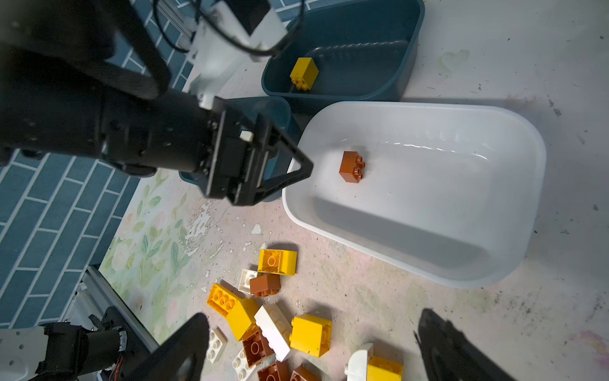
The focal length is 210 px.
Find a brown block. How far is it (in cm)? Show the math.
Position in the image: (265, 286)
Endpoints: (250, 290), (280, 281)
Size in pixels = √((280 − 250)² + (290 − 281)²) = 31 px
Actual size ≈ 4.3 cm
Distance from the camera = focal length × actual size / size in pixels = 210 × 4.3 / 31 = 29.1 cm
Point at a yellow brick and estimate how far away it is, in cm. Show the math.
Position in the image: (311, 328)
Endpoints: (292, 330), (330, 340)
Size in pixels = √((330 − 292)² + (340 − 330)²) = 39 px
Actual size ≈ 4.8 cm
Distance from the camera = focal length × actual size / size in pixels = 210 × 4.8 / 39 = 25.8 cm
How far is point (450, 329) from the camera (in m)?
0.077
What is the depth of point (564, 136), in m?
0.223
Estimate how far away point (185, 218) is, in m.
0.470
